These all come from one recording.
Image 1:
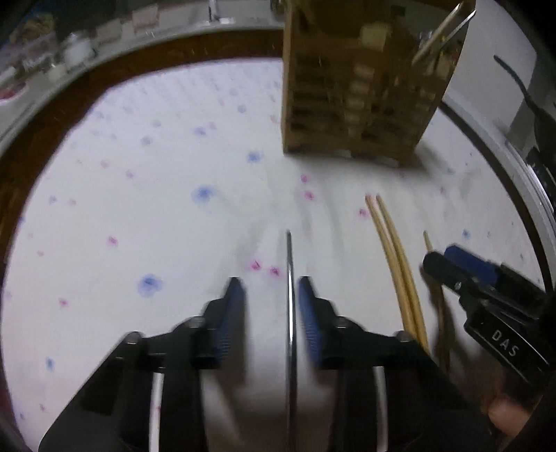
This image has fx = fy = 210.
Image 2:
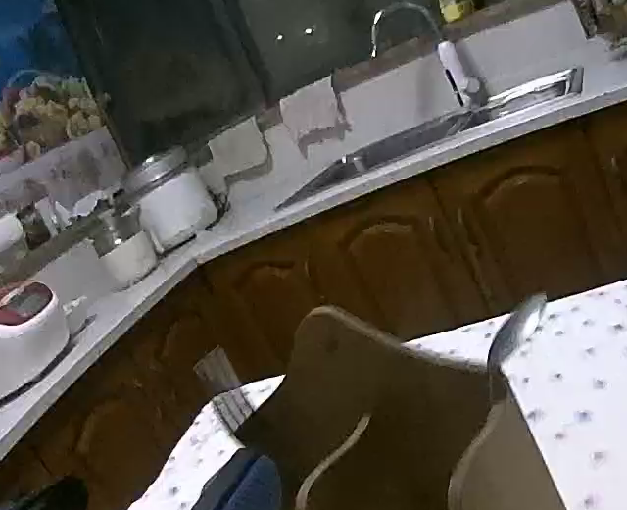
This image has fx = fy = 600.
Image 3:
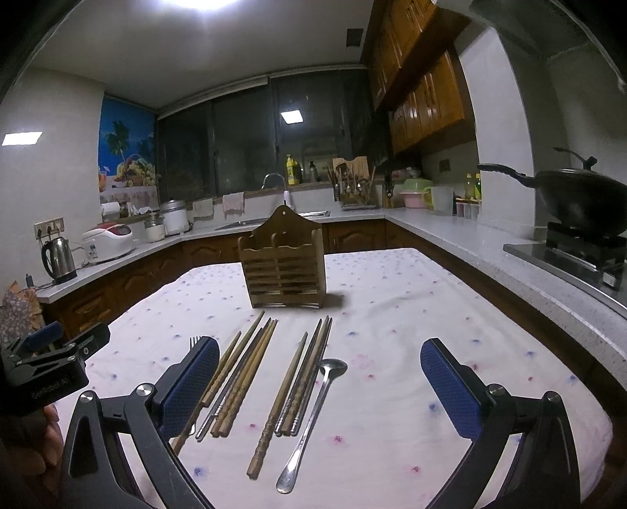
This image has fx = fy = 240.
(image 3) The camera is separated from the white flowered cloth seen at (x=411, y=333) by 12.4 inches.
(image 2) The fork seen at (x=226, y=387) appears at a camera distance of 12.2 inches.
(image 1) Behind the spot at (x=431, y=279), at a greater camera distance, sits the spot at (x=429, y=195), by 1.9 inches.
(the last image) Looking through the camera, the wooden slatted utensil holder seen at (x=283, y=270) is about 16.8 inches away.
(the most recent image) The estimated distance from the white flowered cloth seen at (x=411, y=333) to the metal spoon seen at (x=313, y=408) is 6.9 inches.
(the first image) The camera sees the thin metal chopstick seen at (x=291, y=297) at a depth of 4.9 inches.
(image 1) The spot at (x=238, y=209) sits 6.2 inches from the camera.
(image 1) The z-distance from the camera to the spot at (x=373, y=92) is 5.2 inches.
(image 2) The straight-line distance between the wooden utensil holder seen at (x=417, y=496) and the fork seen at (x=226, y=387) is 4.4 inches.
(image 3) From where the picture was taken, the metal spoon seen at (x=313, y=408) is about 8.4 inches away.
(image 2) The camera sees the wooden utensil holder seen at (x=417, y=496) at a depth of 10.7 inches.
